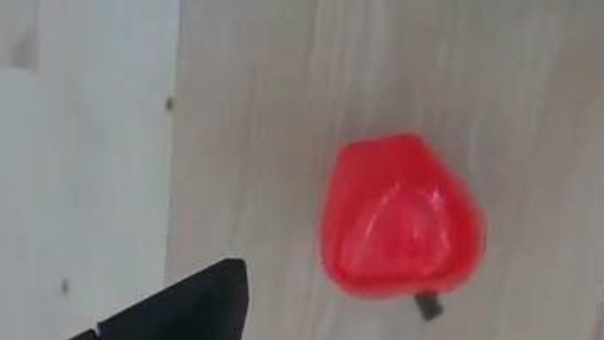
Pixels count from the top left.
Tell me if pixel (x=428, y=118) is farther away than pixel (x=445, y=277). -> Yes.
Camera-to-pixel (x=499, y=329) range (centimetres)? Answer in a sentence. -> From where the picture was taken, pixel (x=499, y=329) is about 22.0 cm away.
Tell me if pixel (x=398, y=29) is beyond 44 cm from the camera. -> No.
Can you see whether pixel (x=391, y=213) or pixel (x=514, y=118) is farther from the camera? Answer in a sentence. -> Between pixel (x=391, y=213) and pixel (x=514, y=118), the greater distance from the camera belongs to pixel (x=514, y=118).
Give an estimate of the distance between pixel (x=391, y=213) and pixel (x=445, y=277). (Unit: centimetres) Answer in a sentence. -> Pixel (x=391, y=213) and pixel (x=445, y=277) sit about 2.7 cm from each other.
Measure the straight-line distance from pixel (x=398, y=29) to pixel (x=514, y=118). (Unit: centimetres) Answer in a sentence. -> Going straight from pixel (x=398, y=29) to pixel (x=514, y=118) covers 5.6 cm.
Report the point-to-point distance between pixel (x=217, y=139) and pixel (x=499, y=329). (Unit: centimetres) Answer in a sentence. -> In the real scene, pixel (x=217, y=139) and pixel (x=499, y=329) are separated by 13.9 cm, point to point.
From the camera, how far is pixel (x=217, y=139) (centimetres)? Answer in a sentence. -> Pixel (x=217, y=139) is at a depth of 20.3 cm.
